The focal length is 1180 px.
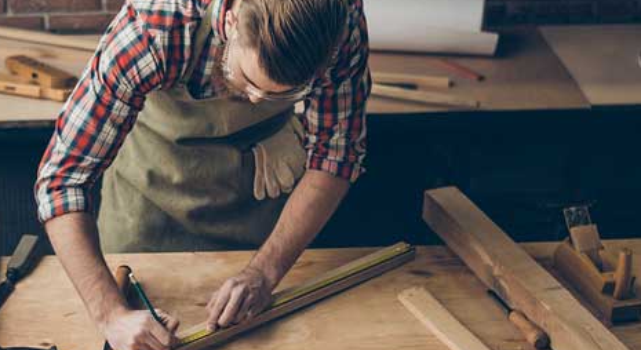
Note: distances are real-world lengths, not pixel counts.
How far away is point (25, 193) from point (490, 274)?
160 centimetres

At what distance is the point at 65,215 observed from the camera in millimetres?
2171

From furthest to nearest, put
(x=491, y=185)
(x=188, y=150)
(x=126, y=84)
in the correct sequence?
(x=491, y=185)
(x=188, y=150)
(x=126, y=84)

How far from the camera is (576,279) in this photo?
234 centimetres

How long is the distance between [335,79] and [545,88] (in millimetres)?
1442

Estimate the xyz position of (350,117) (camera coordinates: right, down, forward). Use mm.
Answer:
(60, -115, 2361)

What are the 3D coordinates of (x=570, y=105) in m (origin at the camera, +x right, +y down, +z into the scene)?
(0.72, -0.20, 3.47)

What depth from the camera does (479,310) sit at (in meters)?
2.29

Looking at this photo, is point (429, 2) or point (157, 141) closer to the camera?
point (157, 141)

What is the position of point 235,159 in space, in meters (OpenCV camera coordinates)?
(-0.19, -0.04, 2.65)

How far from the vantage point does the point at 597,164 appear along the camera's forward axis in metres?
3.60

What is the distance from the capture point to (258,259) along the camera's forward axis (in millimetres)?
2299

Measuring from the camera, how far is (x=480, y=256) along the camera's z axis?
236 centimetres

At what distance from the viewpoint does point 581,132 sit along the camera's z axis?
3.51 m

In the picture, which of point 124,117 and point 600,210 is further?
point 600,210

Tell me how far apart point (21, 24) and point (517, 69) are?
161 centimetres

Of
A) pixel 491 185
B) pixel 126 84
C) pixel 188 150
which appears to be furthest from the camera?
pixel 491 185

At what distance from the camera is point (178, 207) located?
107 inches

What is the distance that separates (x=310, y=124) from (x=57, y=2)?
173cm

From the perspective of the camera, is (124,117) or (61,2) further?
(61,2)

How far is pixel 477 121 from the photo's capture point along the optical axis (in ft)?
11.2

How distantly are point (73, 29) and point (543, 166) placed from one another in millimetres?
1584

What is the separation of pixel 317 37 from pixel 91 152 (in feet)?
1.66
